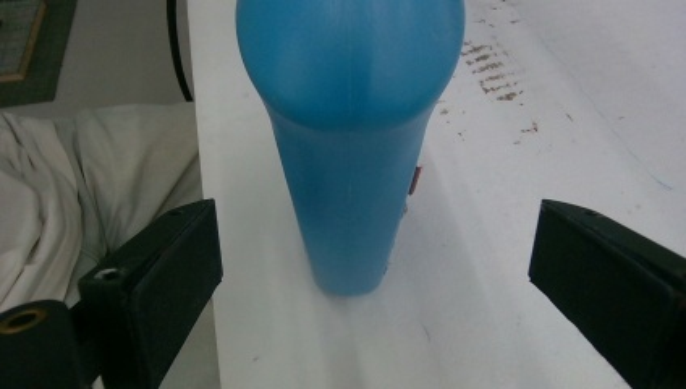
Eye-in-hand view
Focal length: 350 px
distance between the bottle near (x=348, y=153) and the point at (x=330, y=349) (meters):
0.145
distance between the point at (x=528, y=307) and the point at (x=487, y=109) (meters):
0.148
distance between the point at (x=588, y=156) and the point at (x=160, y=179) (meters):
0.419
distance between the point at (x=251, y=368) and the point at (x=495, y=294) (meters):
0.143
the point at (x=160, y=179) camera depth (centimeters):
40.9
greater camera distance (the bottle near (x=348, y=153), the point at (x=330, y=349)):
point at (x=330, y=349)
